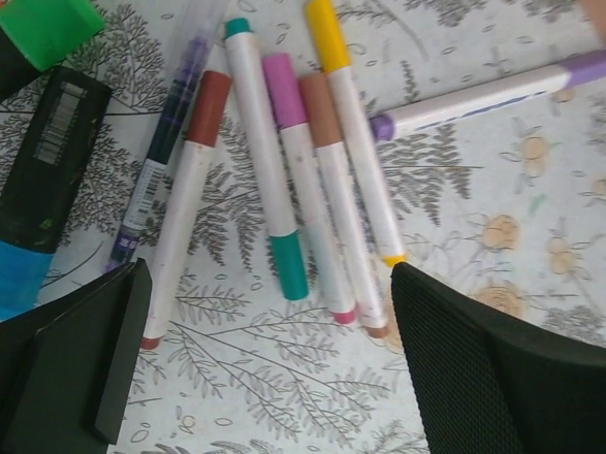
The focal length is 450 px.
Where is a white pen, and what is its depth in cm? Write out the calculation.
Location: (313, 83)
Opposite edges: (311, 75), (378, 338)
Size in the image = √((378 - 311)² + (338 - 75)²) = 271 px
Physical size ≈ 12.1 cm
Distance = focal length · physical size / size in the image = 450 · 12.1 / 271 = 20.1 cm
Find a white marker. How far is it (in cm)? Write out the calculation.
Location: (338, 293)
Opposite edges: (274, 55), (346, 323)
Size in the image = √((346 - 274)² + (323 - 55)²) = 278 px
Physical size ≈ 12.1 cm
Distance = focal length · physical size / size in the image = 450 · 12.1 / 278 = 19.6 cm
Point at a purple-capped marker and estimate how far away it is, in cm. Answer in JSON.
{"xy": [593, 66], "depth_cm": 20.1}
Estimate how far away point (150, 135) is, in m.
0.19
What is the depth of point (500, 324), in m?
0.09
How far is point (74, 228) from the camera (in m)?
0.19
